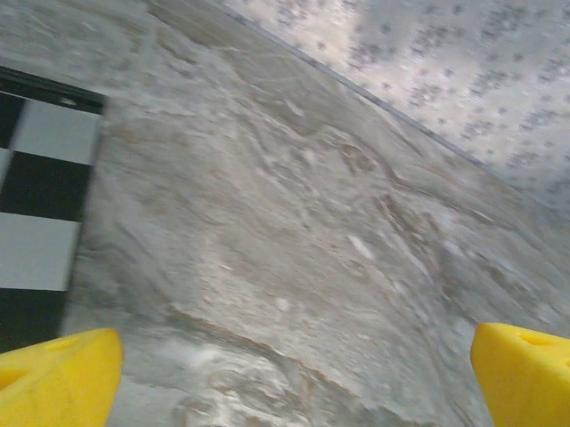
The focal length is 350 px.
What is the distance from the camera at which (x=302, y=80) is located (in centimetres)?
44.8

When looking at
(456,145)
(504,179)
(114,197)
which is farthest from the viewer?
(504,179)

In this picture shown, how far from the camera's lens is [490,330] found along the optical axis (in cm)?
8.5

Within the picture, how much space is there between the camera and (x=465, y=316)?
15.18 inches

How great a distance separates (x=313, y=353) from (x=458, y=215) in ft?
1.03

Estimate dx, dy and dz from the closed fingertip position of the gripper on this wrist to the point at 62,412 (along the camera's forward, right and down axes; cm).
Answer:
(-2.2, -4.8, 0.6)

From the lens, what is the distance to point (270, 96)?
400 mm

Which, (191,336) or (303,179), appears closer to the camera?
(191,336)

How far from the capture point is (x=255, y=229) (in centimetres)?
30.4

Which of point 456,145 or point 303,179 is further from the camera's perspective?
point 456,145

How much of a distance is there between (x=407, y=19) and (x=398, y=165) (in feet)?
0.60

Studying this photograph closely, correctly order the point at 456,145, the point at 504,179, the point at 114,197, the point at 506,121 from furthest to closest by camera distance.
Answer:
the point at 504,179 → the point at 456,145 → the point at 506,121 → the point at 114,197

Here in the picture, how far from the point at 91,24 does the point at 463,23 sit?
1.379ft

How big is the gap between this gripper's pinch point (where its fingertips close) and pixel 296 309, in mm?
198

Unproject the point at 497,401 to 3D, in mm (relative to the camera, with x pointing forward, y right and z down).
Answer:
(83, 50, 45)

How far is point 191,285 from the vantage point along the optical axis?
0.25 m

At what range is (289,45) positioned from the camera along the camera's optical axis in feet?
1.55

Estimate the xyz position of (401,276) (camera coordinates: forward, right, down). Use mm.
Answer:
(366, 117, 65)

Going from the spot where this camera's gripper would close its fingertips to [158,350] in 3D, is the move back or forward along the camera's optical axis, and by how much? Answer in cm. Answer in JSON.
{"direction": "forward", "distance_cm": 12.9}

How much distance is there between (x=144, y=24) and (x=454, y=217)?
437mm

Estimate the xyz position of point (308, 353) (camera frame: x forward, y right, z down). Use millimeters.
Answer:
(272, 15, 109)

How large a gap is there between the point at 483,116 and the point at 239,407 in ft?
1.74

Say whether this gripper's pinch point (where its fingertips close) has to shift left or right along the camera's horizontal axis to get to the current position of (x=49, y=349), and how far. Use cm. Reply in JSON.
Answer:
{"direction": "left", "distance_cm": 5.5}

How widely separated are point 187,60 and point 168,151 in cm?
12.4

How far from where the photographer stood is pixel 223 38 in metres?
0.41

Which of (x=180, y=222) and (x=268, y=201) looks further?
(x=268, y=201)

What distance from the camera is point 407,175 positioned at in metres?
0.46
